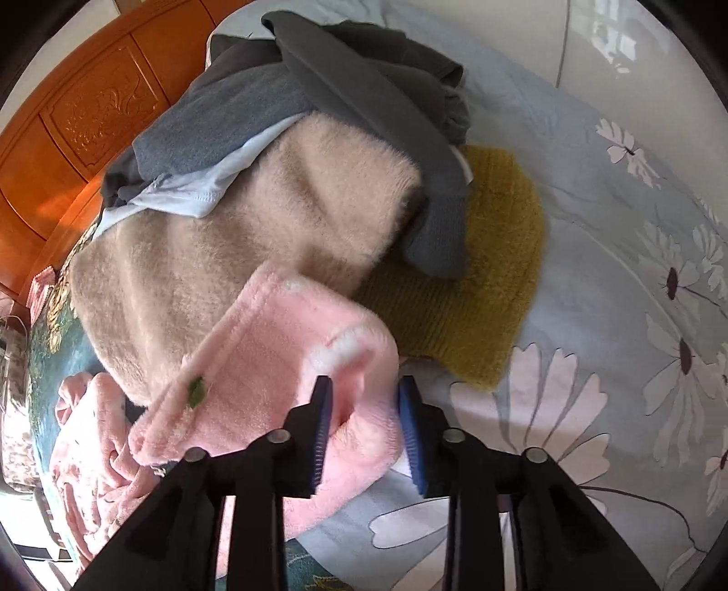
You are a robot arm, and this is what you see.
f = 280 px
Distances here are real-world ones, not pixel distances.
What distance separates pixel (x=392, y=393) from pixel (x=265, y=85)? Roughly is fine.
Answer:
0.23 meters
Which object lies further away from the lens, pixel (x=427, y=517) or pixel (x=494, y=318)?
Answer:
pixel (x=494, y=318)
In this picture, how far from the camera is pixel (x=501, y=221)? Roughly is fine.
Answer:
0.23 meters
So how far away from us is pixel (x=388, y=292) in this picture? Roughly is fine.
Answer:
0.22 meters
Say the depth of pixel (x=169, y=129). Roughly is fine.
Answer:
0.15 meters
